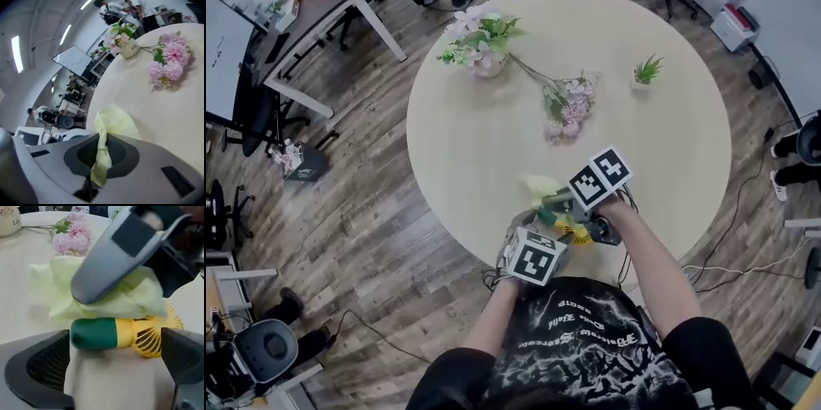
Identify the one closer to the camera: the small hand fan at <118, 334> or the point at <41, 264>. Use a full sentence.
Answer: In the comparison between the small hand fan at <118, 334> and the point at <41, 264>, the closer to the camera is the small hand fan at <118, 334>.
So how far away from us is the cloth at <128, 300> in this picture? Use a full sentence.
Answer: Along the camera's viewing axis, the cloth at <128, 300> is 86 millimetres out.
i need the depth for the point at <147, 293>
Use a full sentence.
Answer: Measured from the camera, the point at <147, 293> is 82 millimetres away.
